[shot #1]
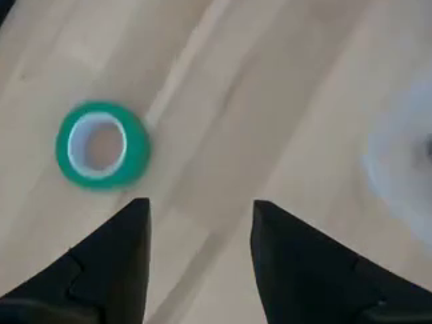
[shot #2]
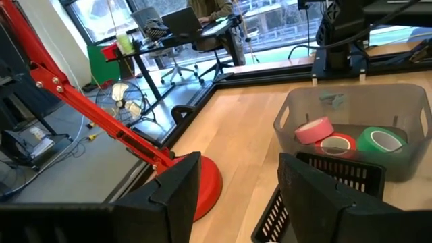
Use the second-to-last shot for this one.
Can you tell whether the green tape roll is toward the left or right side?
Left.
